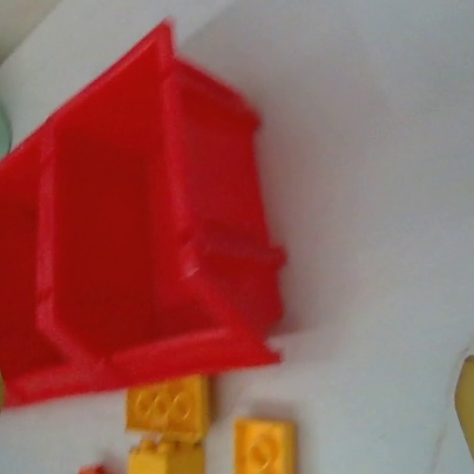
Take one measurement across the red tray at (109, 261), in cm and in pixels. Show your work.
Actual span ≈ 17.9 cm
Edge pixels: (61, 108), (107, 388)
Apparent span = √((107 − 61)² + (388 − 108)²) = 284 px
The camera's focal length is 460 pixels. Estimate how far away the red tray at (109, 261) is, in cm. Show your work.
Distance from the camera = focal length × actual span ÷ apparent span = 460 × 17.9 ÷ 284 = 29.0 cm
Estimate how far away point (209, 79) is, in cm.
26.0
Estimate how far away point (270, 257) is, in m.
0.241
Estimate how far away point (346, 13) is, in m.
0.264
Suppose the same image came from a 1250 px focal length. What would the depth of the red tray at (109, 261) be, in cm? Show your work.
Distance from the camera = focal length × actual span ÷ apparent span = 1250 × 17.9 ÷ 284 = 78.8 cm
